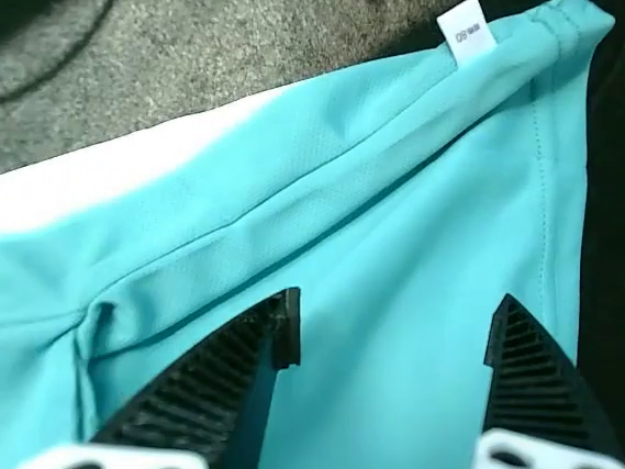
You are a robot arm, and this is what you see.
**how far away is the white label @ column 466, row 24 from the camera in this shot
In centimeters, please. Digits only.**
15.6

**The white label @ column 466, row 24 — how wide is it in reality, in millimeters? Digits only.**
13

